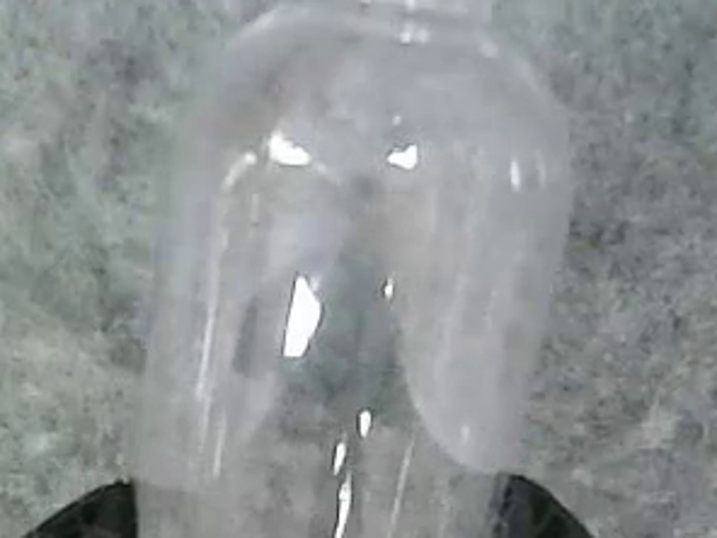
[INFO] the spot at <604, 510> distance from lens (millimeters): 143
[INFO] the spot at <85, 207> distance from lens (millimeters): 128
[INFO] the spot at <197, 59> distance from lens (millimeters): 125
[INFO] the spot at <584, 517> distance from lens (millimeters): 143
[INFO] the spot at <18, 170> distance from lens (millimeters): 126
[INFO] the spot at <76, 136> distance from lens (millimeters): 126
